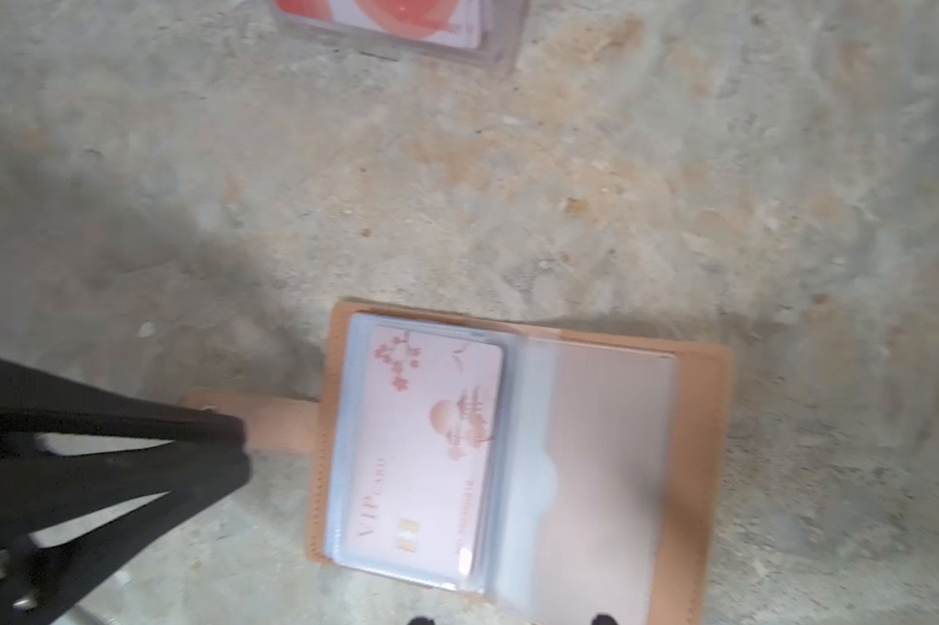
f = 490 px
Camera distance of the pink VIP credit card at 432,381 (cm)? 19.1 centimetres
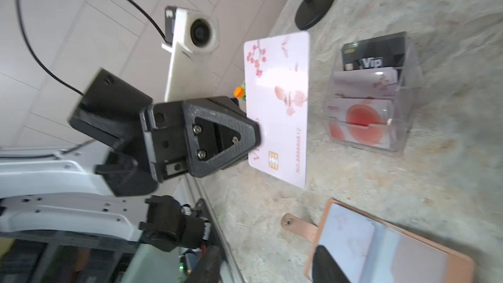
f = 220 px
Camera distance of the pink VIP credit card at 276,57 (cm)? 14.1 centimetres
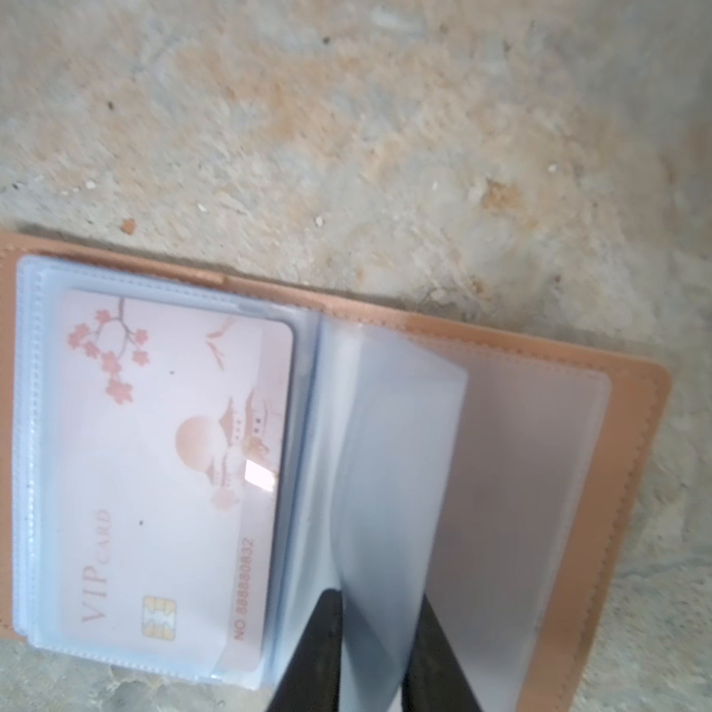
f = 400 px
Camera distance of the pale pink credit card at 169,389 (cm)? 9.6 centimetres
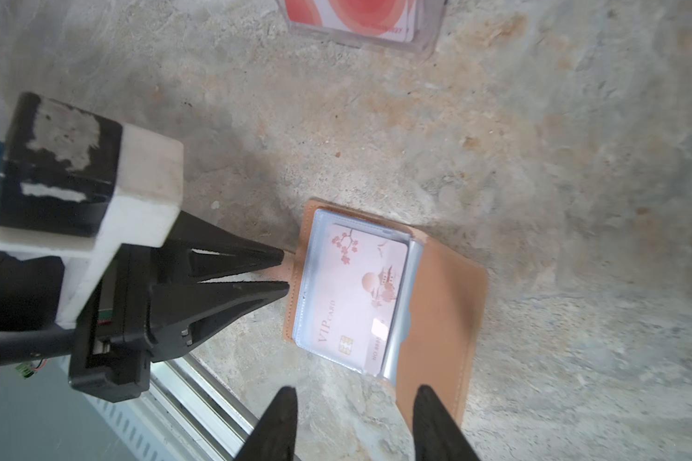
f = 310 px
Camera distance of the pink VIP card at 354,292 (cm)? 22.4 centimetres
